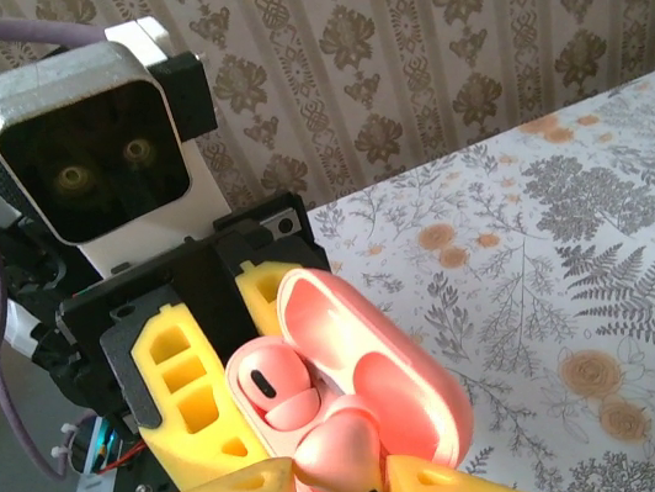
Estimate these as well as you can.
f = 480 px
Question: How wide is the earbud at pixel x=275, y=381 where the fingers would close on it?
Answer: Looks like 1.4 centimetres.

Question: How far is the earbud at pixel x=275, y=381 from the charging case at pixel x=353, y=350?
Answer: Estimated: 2.0 centimetres.

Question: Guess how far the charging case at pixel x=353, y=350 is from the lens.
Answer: Close to 10.5 centimetres.

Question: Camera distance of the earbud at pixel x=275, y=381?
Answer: It's 11.0 centimetres away.

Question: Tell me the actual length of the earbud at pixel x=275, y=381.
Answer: 2.0 centimetres, roughly.

